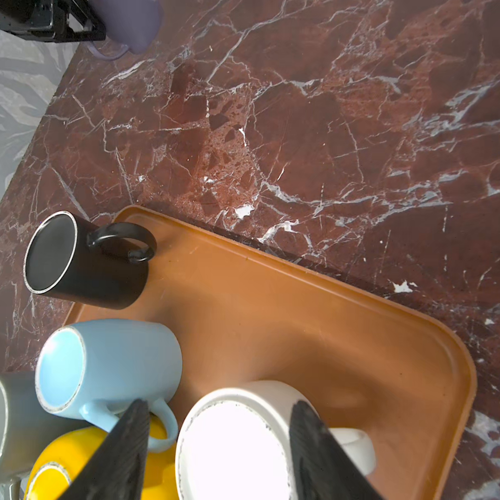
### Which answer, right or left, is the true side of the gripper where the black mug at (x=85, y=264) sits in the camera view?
left

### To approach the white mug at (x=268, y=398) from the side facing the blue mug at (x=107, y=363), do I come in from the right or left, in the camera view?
left

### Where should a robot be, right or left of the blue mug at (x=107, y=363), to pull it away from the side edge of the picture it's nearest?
right

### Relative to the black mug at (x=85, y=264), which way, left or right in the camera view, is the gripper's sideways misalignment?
right

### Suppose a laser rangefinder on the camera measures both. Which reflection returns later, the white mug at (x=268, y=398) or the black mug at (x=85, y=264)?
the black mug

